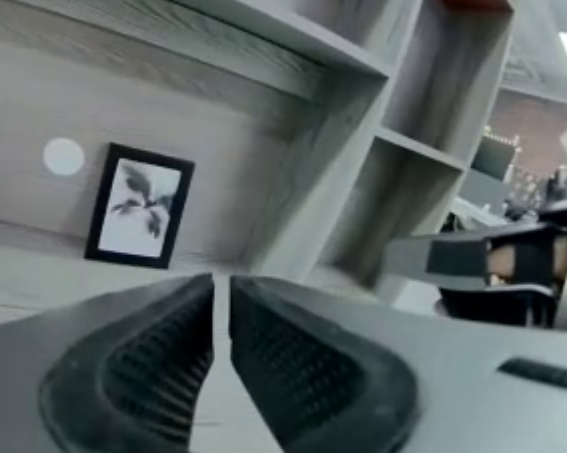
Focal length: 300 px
* **measured depth of the spot at (269, 51):** 13.0 in
* **depth at the spot at (341, 143):** 14.1 in
* **the spot at (41, 53)–the spot at (367, 119) distance:** 14.8 in
